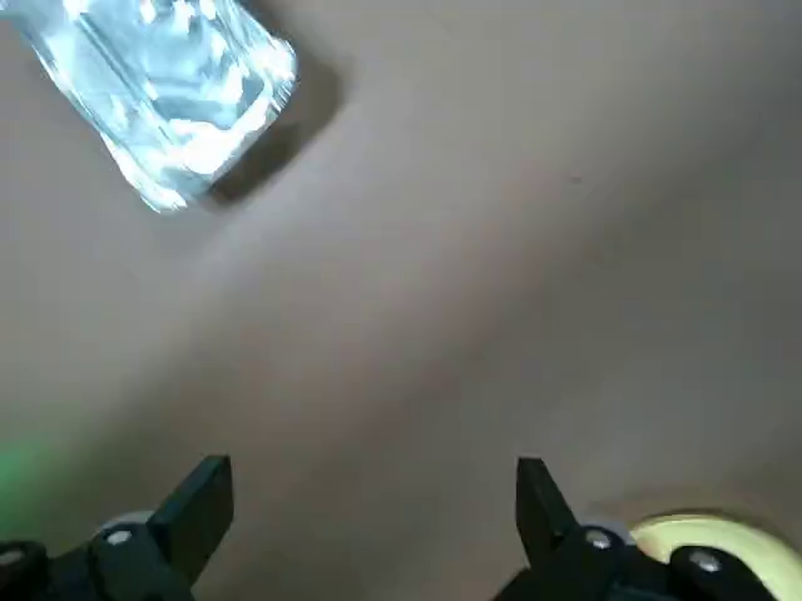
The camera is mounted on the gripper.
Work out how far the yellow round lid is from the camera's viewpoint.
39.4 cm.
